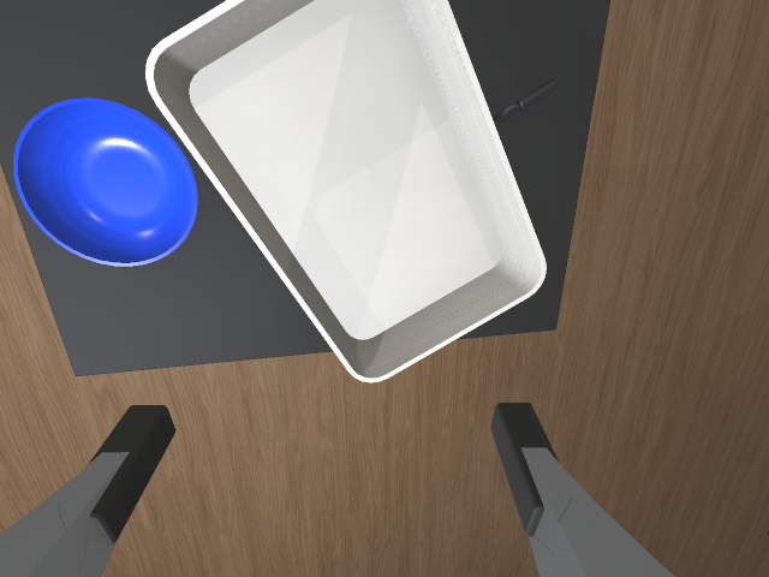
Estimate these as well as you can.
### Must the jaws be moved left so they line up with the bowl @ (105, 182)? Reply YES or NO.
YES

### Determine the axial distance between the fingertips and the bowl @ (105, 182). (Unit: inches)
10.5 in

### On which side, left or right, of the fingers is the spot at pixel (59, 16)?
left

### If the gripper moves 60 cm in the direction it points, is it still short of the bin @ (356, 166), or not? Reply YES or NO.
NO

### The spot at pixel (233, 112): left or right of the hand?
left

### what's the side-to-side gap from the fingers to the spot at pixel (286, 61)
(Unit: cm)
left: 6.2 cm

